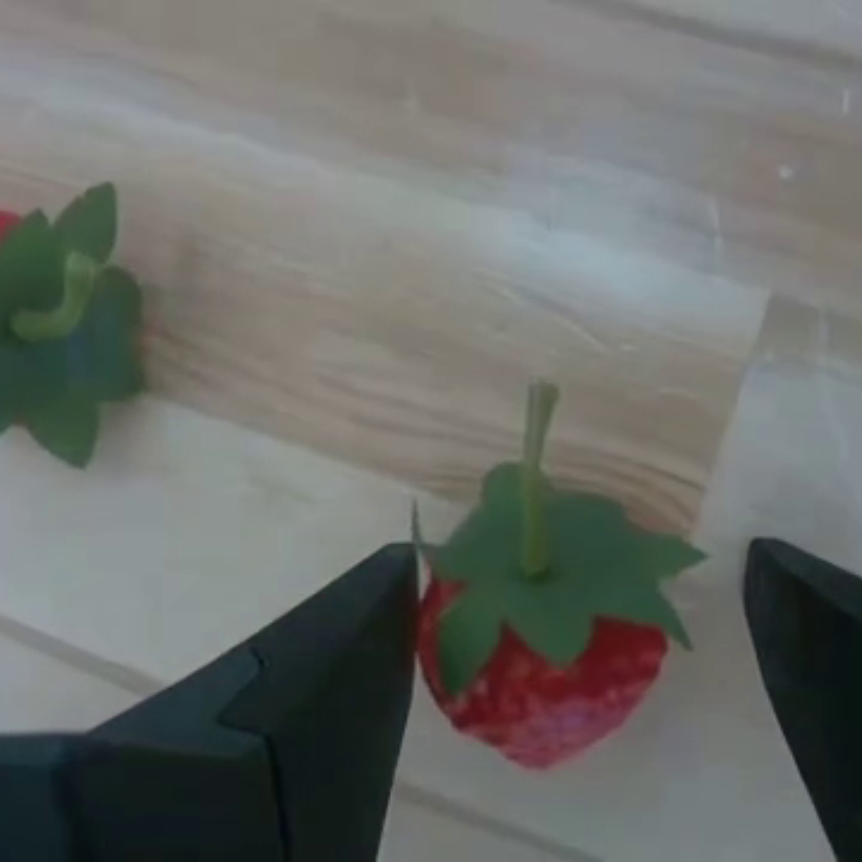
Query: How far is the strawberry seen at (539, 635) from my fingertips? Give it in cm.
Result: 1.4 centimetres.
